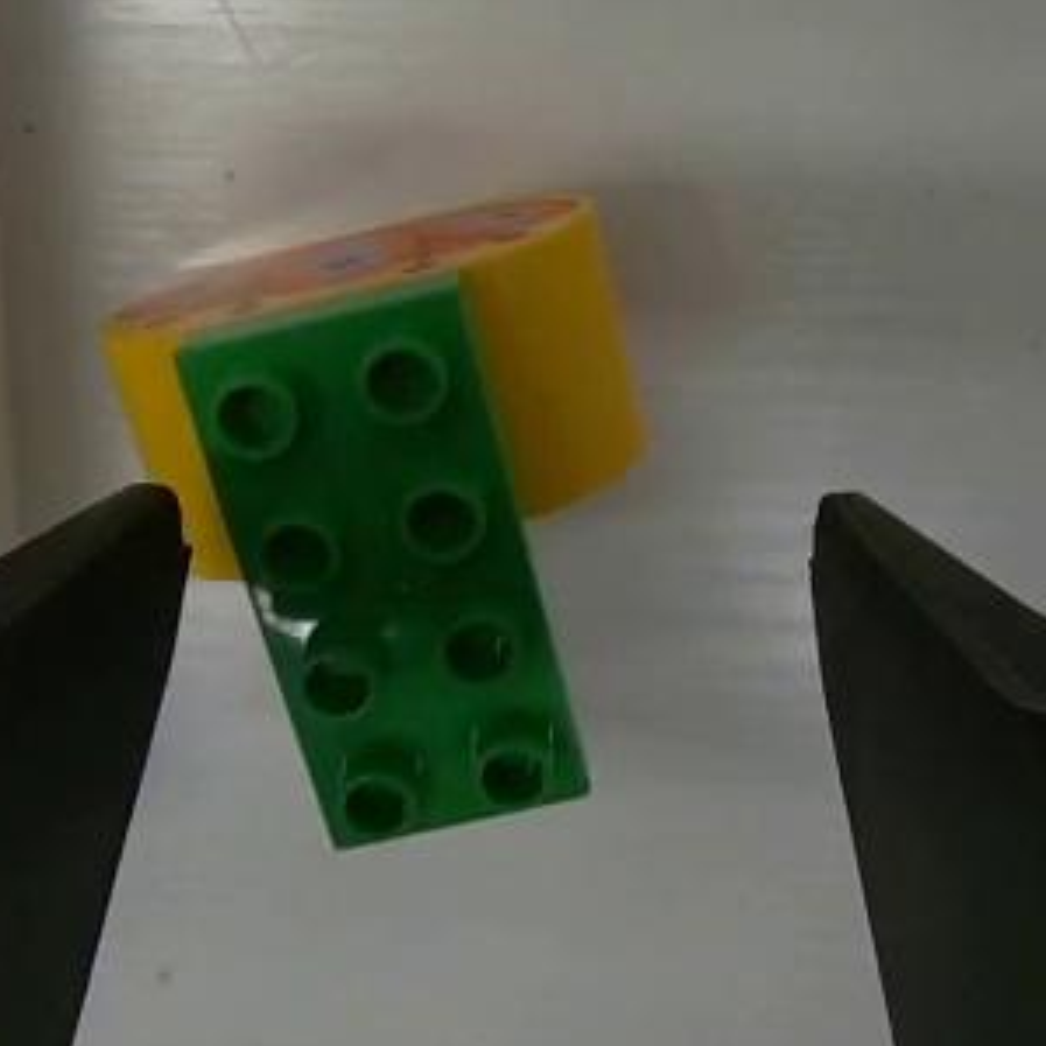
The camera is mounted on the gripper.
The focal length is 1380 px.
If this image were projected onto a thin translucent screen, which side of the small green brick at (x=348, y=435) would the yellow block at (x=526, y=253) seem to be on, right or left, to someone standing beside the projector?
right
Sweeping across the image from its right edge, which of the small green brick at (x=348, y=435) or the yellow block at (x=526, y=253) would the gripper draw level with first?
the yellow block
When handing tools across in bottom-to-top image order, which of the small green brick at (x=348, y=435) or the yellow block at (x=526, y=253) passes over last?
the yellow block
